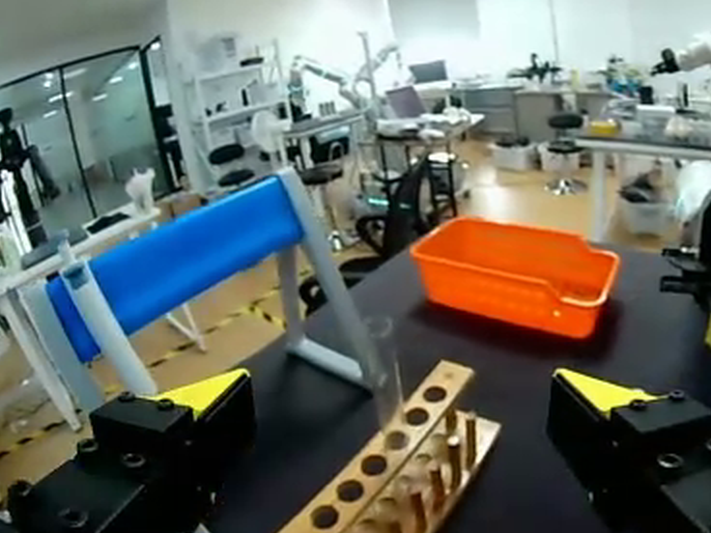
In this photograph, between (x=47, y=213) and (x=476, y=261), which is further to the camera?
(x=47, y=213)

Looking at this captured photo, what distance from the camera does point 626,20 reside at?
3.35 metres

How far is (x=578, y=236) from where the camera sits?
0.55m

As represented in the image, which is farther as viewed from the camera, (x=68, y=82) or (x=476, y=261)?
(x=68, y=82)

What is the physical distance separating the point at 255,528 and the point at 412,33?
21.462 ft

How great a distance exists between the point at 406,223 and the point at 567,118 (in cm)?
245.7

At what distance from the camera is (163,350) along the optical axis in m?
2.04

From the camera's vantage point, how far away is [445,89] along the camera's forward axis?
17.115ft

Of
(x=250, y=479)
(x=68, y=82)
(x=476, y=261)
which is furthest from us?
(x=68, y=82)

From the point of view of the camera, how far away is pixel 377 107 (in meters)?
2.95

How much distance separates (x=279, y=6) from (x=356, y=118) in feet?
9.18

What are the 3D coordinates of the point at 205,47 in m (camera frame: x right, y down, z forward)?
(-1.812, -2.478, 4.054)

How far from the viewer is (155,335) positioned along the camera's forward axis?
218.4 centimetres

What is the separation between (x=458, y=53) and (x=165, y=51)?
158.58 inches

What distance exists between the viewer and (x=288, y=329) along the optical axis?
56.9cm

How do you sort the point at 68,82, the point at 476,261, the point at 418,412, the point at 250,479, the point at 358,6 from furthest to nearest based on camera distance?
1. the point at 358,6
2. the point at 68,82
3. the point at 476,261
4. the point at 250,479
5. the point at 418,412

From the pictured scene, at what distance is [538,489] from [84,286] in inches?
16.49

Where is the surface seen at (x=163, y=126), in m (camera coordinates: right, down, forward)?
(-2.830, -1.936, 5.229)

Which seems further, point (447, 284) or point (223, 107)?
point (223, 107)

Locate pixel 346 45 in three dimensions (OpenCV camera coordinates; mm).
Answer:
(-193, -3304, 5537)

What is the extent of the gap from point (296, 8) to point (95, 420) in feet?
19.68

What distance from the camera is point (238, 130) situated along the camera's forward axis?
4.57 m

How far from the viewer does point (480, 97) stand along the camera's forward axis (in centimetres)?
507.0
